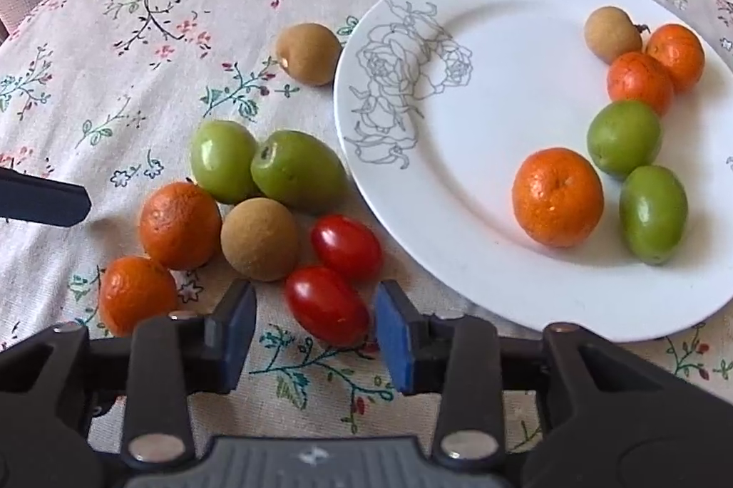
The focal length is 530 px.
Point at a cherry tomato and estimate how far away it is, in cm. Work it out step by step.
Location: (325, 303)
Endpoints: (294, 271), (359, 341)
Apparent span = sqrt((359 - 294)^2 + (341 - 271)^2) = 96 px
Real span ≈ 3.1 cm
Distance = focal length * real span / apparent span = 530 * 3.1 / 96 = 17.1 cm
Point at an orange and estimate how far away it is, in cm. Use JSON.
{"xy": [559, 197], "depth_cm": 16.0}
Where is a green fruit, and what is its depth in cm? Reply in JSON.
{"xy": [654, 200], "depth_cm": 15.8}
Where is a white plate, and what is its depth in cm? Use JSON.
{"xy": [471, 68], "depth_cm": 23.0}
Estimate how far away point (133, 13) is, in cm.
29.1
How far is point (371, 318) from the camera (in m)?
0.172
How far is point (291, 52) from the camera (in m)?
0.228
